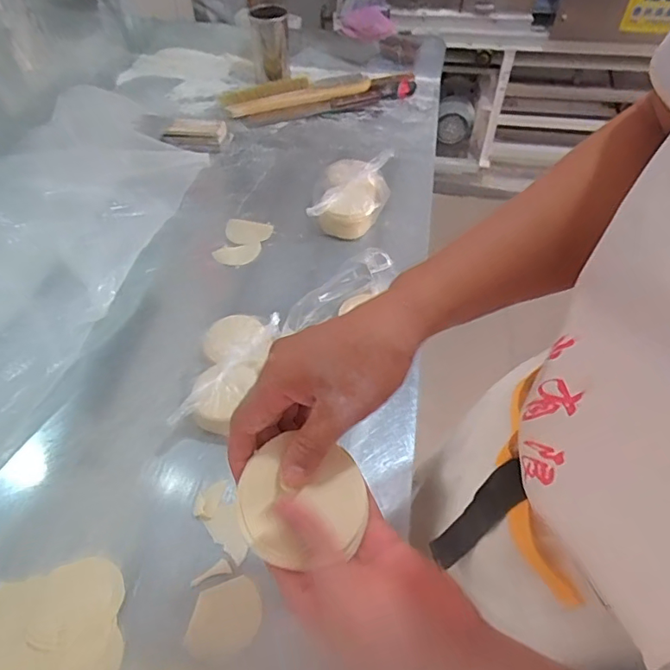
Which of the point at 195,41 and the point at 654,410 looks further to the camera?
the point at 195,41

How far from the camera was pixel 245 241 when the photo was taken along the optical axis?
90.9cm

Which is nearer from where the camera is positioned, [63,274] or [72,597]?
[72,597]

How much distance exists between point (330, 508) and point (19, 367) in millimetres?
540

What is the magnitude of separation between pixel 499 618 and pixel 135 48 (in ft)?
4.866

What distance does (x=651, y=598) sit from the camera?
19.4 cm

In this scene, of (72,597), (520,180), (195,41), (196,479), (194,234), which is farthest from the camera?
(520,180)

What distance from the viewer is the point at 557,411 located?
28.7 centimetres

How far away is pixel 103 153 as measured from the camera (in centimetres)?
81.8

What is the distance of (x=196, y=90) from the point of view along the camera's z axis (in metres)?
1.305

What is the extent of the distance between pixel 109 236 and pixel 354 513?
2.239 feet

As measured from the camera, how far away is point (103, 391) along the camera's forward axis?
0.697 m

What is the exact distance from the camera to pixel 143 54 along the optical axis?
4.393 feet

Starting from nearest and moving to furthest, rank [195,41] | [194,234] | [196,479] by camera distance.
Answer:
[196,479] → [194,234] → [195,41]

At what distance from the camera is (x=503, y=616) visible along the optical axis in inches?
17.34

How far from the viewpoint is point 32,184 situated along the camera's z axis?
0.770 metres

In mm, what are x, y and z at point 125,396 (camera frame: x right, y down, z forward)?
(-296, 87, 698)

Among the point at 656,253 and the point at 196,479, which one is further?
the point at 196,479

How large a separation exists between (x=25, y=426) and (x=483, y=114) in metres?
2.396

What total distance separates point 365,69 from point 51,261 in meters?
1.026

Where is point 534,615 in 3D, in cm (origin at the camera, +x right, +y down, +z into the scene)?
(15.2, 21.5, 39.1)

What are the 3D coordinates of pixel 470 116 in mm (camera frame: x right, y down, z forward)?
(668, -1078, 2528)

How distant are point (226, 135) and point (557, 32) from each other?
1.594 meters
